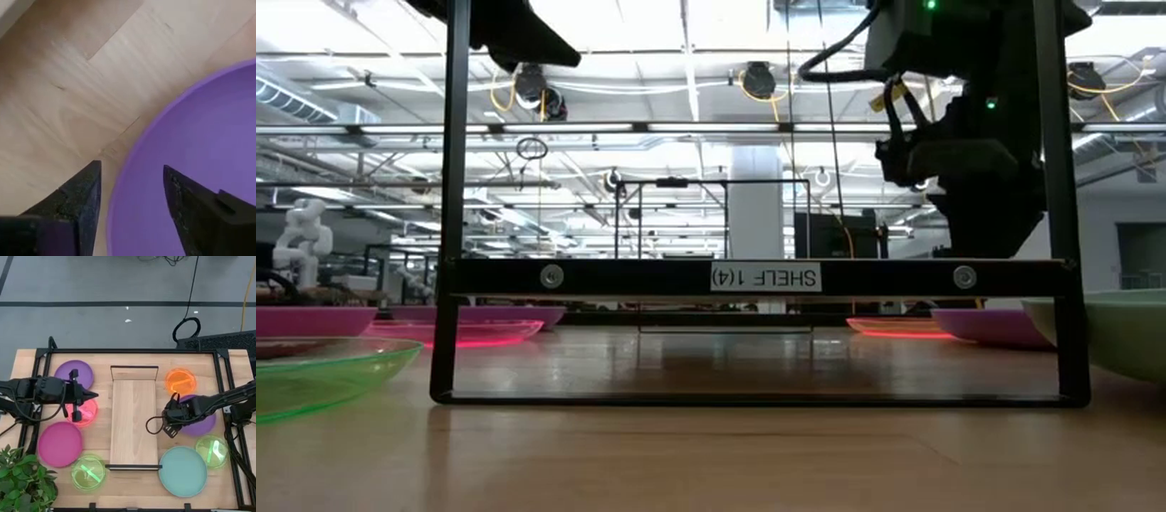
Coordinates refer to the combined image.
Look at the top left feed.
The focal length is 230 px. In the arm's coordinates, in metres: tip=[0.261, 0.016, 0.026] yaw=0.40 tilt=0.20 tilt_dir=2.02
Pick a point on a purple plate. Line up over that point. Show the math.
Purple plate: pixel (241, 148)
Where the gripper would land: (126, 151)
Gap right in the image ~ 0.072 m
Gap up in the image ~ 0.000 m
Image right, in the arm's axes = (cos(yaw), sin(yaw)) = (cos(0.40), sin(0.40)) = (0.921, 0.389)
Image up, in the arm's axes = (-sin(yaw), cos(yaw)) = (-0.389, 0.921)
Move = gap right * image right + gap up * image up = 0.072 * (0.921, 0.389) + 0.000 * (-0.389, 0.921) = (0.066, 0.028) m
New position = tip + move = (0.261, 0.016) + (0.066, 0.028) = (0.327, 0.044) m
Length of the move = sqrt(0.066**2 + 0.028**2) = 0.072 m
Lined up before the move (within 0.02 m)? 0.072 >= 0.02, so no
